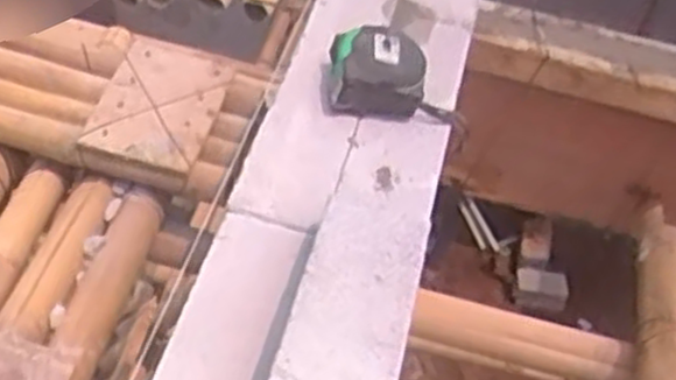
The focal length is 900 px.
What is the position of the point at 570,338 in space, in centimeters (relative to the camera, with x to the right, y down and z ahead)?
(31.9, 21.0, 130.3)

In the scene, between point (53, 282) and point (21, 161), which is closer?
point (53, 282)

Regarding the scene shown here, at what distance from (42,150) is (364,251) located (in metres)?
0.868

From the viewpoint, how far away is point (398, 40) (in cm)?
78.1

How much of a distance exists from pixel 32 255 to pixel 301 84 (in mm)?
628

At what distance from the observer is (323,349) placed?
1.739ft

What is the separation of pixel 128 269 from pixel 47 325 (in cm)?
15.6

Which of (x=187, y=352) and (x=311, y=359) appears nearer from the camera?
(x=311, y=359)

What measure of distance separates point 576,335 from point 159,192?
24.52 inches

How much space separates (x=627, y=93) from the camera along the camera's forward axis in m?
1.523

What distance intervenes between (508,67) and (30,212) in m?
0.861

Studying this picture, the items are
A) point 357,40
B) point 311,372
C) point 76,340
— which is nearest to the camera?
point 311,372

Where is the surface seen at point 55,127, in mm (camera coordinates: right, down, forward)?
(-427, -96, 1322)

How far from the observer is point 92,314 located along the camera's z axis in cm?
117.4

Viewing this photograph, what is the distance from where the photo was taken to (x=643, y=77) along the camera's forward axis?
1.541m

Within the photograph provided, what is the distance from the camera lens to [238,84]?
4.594ft

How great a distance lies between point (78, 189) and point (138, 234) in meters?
0.127

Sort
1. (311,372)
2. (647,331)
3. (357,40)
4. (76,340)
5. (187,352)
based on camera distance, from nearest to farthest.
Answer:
(311,372) < (187,352) < (357,40) < (76,340) < (647,331)

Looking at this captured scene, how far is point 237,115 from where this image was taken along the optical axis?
133.6 centimetres

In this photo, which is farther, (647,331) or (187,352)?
(647,331)

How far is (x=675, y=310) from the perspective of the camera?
132.8 centimetres

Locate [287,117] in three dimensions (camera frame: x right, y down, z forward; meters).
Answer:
(-0.044, -0.060, 0.757)

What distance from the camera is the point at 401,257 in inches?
23.95
